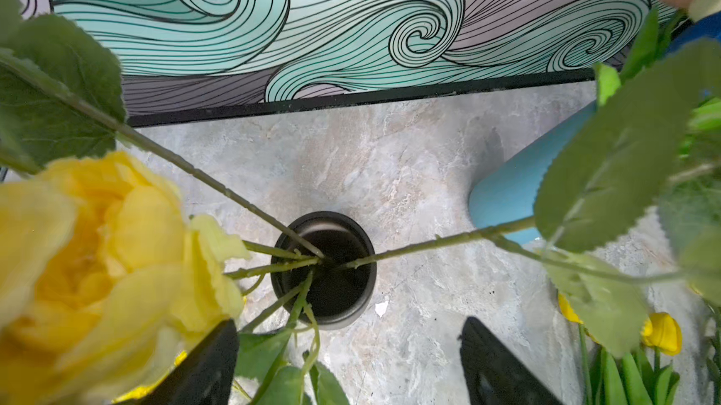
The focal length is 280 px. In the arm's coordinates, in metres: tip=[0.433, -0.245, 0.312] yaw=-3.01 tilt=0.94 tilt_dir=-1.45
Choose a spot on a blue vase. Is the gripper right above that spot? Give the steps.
Blue vase: at (504, 194)
Going straight down, the gripper lands at: (344, 321)
Gap right in the picture: about 0.195 m
Gap up in the picture: about 0.132 m
Picture right, in the arm's axes = (cos(yaw), sin(yaw)) = (cos(-3.01), sin(-3.01)) = (-0.991, -0.131)
Picture up, in the arm's axes = (-sin(yaw), cos(yaw)) = (0.131, -0.991)
Move = gap right * picture right + gap up * picture up = 0.195 * (-0.991, -0.131) + 0.132 * (0.131, -0.991) = (-0.176, -0.156) m
Target = tip + move = (0.433, -0.245) + (-0.176, -0.156) = (0.257, -0.401) m
Distance to move = sqrt((-0.176)^2 + (-0.156)^2) = 0.235 m
Lined up (within 0.02 m)? 0.235 >= 0.02, so no
